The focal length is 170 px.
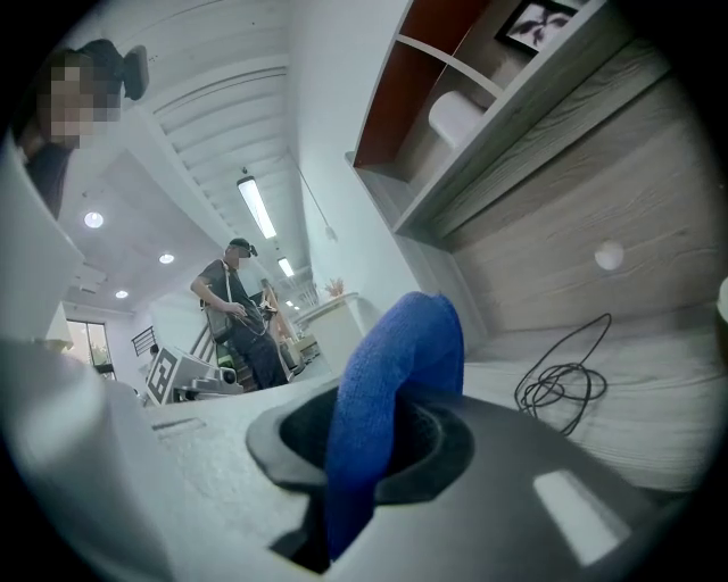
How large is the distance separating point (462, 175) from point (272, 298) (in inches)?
161.16

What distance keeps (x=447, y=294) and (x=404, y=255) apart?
138 millimetres

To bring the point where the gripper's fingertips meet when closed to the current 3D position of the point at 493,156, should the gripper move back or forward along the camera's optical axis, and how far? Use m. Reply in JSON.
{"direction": "forward", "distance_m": 0.087}

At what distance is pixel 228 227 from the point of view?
2045mm

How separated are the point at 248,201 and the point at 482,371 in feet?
7.71

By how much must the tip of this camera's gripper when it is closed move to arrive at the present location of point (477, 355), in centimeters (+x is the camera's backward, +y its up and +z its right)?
(-22.8, -9.7, 26.0)

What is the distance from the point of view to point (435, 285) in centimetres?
37.2

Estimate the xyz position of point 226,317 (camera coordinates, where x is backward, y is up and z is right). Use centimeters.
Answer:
(-90.5, -18.1, -87.1)

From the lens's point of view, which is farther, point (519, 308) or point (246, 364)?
point (246, 364)

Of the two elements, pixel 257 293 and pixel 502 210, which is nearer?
pixel 502 210

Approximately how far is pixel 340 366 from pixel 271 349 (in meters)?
0.50

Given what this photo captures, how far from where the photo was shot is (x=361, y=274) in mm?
1275

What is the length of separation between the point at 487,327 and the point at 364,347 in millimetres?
447

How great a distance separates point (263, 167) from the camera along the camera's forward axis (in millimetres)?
1643

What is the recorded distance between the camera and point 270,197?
211.6 centimetres

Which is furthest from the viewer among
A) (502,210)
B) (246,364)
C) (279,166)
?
(279,166)

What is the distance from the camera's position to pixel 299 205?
7.403ft

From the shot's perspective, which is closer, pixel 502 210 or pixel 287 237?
pixel 502 210

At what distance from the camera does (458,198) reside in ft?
1.02

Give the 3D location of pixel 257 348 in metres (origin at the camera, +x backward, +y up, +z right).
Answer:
(-1.001, -0.395, -0.715)

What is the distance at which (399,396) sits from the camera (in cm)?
7.6

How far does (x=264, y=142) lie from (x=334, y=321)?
2.03 metres

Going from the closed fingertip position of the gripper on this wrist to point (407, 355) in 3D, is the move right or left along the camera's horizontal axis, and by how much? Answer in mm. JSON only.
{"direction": "right", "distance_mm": 28}

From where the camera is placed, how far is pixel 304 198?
1889 millimetres

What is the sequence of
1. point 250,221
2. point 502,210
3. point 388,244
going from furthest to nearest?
point 250,221 > point 388,244 > point 502,210

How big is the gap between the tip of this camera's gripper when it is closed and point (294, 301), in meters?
4.29

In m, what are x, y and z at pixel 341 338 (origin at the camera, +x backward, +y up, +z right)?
(-1.048, -0.308, -0.147)
